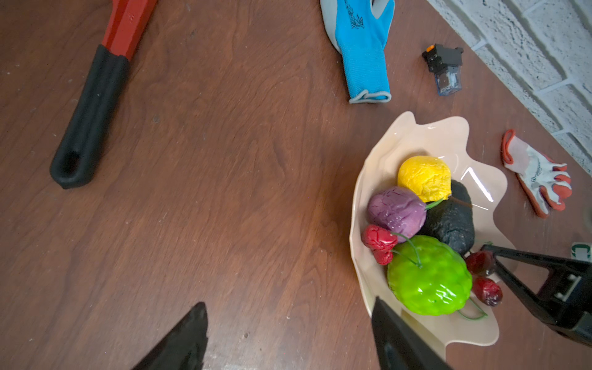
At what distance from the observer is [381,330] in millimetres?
83

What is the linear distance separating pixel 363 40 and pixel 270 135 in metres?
0.178

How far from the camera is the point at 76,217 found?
166 mm

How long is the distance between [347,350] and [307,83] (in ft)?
0.980

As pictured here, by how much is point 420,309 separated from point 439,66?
13.48 inches

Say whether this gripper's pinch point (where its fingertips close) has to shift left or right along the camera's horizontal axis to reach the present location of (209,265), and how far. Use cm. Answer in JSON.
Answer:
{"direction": "left", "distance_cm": 7.7}

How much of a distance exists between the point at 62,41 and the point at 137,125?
0.082 metres

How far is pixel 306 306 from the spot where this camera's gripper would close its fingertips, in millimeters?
151

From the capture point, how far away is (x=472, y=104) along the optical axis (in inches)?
15.46

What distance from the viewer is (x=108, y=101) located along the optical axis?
170mm

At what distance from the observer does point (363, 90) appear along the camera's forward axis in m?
0.256

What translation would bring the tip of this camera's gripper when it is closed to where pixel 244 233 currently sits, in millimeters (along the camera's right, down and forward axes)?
(-48, -10, 118)

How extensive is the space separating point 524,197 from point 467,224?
0.323 m

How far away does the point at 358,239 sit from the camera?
0.712 feet

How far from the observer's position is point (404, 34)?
33.6 cm

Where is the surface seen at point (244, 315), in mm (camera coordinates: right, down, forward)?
(-46, 114, 204)

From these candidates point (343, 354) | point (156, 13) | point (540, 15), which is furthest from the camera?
point (540, 15)

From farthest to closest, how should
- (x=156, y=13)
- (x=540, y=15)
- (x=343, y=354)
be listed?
(x=540, y=15), (x=343, y=354), (x=156, y=13)

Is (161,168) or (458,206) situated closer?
(161,168)

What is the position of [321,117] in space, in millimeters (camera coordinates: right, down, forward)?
(37, -85, 259)

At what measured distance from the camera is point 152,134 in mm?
190

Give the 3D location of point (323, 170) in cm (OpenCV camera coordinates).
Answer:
(3.8, -2.2, 25.2)

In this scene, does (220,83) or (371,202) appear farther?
(371,202)

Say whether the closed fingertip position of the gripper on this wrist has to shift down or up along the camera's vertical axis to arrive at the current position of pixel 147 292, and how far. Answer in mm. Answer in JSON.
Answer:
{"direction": "down", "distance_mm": 30}

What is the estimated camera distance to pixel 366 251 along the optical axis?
0.236 metres

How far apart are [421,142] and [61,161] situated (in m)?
0.354

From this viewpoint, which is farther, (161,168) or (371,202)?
(371,202)
